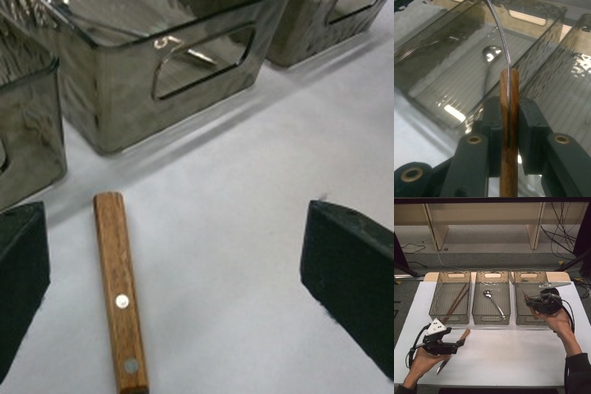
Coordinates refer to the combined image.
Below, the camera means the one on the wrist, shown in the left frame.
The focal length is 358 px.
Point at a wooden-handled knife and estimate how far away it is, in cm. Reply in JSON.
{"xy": [120, 288], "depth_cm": 16.6}
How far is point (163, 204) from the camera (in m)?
0.210
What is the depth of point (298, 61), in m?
0.306
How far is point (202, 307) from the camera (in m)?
0.175
